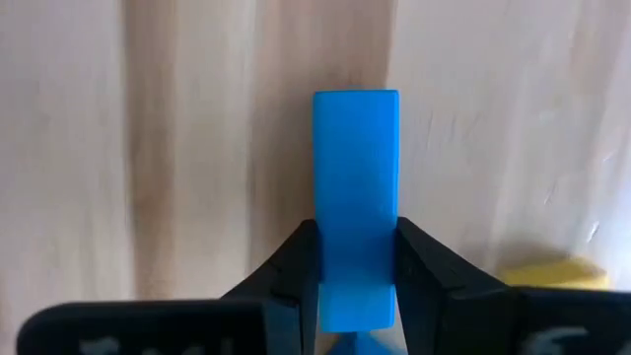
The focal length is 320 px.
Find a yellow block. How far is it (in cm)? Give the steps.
Position in the image: (573, 272)
Endpoints: (509, 270), (606, 275)
Span in the image = sqrt((606 - 509)**2 + (275 - 270)**2) = 97 px
Physical span ~ 3.4 cm
Depth = focal length * physical span / span in the image = 320 * 3.4 / 97 = 11.2 cm
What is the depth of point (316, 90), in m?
0.106
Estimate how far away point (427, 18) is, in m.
0.101
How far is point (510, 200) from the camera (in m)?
0.113
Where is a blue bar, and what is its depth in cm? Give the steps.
Position in the image: (356, 114)
Endpoints: (355, 91), (355, 330)
Span in the image = 330 - 91 = 239 px
Physical span ~ 7.1 cm
Depth = focal length * physical span / span in the image = 320 * 7.1 / 239 = 9.5 cm
